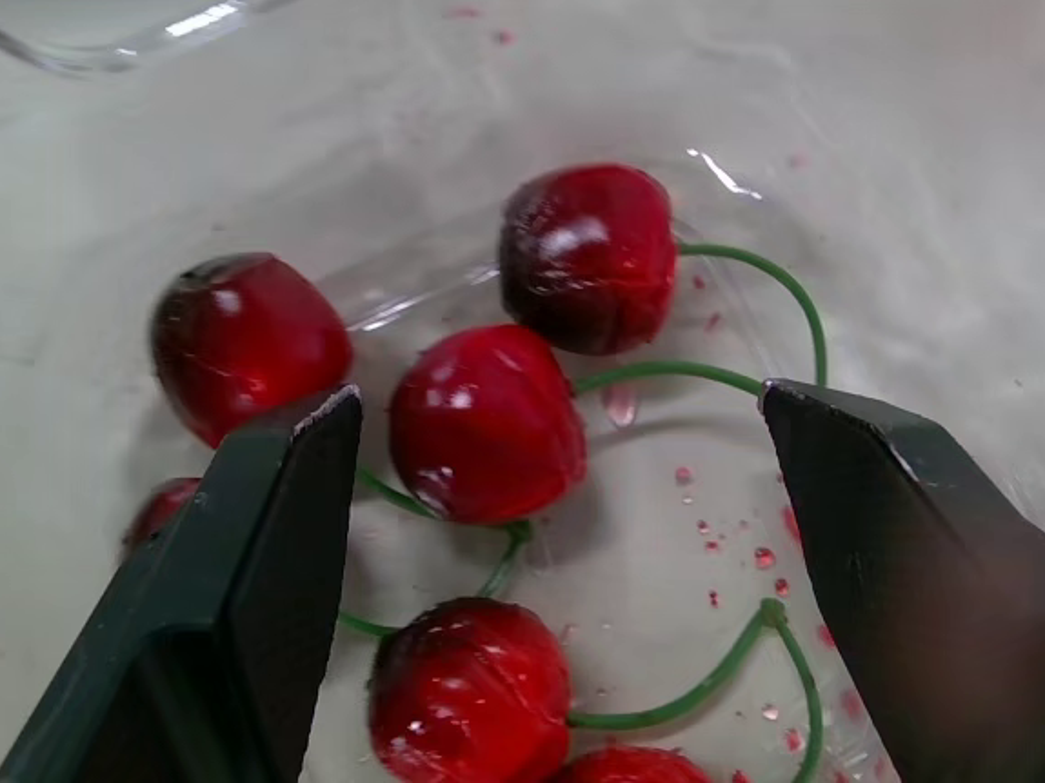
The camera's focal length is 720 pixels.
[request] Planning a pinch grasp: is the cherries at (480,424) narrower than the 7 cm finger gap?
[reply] yes
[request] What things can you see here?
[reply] I can see red cherries with green stems, clear plastic, scattered red droplets or specks, and two dark gripper fingers.
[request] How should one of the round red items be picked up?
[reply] Close the fingers gently around its round body, and avoid tugging on the thin stem that may link it to another one.
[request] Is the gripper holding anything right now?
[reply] No, the fingers are open and don't appear to be gripping anything.
